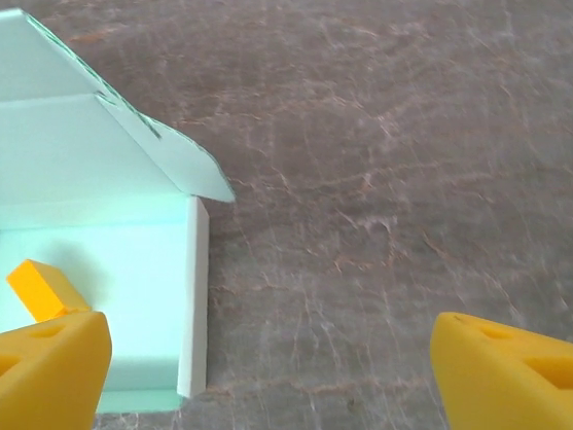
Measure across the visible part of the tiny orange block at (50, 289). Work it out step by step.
Physical size ≈ 3.0 cm
Edge pixels: (27, 309), (66, 278)
Apparent size = √((66 - 27)² + (309 - 278)²) = 50 px
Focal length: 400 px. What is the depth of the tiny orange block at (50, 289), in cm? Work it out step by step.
Depth = focal length × physical size / apparent size = 400 × 3.0 / 50 = 24.0 cm
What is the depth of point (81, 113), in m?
0.139
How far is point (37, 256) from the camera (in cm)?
25.9
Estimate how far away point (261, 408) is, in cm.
21.6
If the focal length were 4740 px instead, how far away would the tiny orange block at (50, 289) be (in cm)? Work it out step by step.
Depth = focal length × physical size / apparent size = 4740 × 3.0 / 50 = 284.4 cm
